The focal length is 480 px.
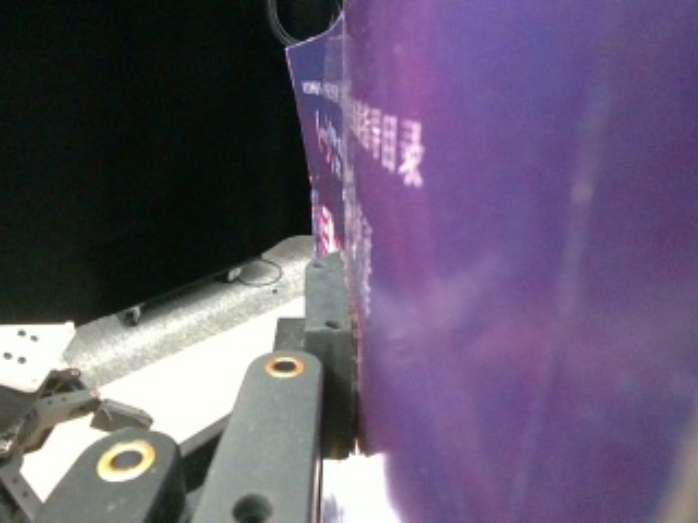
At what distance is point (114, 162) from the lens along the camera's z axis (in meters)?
1.246

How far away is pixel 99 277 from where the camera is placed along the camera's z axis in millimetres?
1361

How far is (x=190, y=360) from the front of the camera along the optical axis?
1.571ft

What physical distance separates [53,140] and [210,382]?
3.246 feet

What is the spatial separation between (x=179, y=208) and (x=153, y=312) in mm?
444

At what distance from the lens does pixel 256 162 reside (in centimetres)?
155.0

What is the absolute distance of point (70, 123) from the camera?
113.1cm

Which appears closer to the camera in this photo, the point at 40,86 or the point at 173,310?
the point at 40,86

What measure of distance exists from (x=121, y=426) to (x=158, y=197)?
1.161 meters

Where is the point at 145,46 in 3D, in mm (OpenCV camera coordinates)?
(-518, -547, 1170)

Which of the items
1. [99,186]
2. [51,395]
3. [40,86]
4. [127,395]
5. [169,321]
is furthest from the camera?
[169,321]

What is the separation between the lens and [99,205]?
1.269 m

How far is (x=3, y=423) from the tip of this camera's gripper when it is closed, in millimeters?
255

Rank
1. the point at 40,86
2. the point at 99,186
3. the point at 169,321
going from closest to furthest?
the point at 40,86 < the point at 99,186 < the point at 169,321

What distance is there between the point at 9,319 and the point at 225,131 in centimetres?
80.3

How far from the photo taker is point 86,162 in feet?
3.927

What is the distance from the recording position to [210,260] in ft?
5.278

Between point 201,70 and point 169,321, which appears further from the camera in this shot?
point 169,321

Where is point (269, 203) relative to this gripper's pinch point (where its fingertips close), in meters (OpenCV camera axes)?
(-0.285, -0.211, 1.552)

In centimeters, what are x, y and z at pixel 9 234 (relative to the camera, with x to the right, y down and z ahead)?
(-85.8, -6.9, 114.6)

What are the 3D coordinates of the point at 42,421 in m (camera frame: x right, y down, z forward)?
(-0.192, 0.101, 0.285)

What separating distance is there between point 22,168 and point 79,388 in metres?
1.028

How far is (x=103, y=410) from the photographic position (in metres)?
0.326

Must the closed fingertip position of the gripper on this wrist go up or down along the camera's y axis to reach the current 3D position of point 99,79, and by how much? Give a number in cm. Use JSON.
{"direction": "up", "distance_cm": 45.8}

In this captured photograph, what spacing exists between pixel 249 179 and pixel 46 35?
68.5 cm

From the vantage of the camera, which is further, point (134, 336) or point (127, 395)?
point (134, 336)
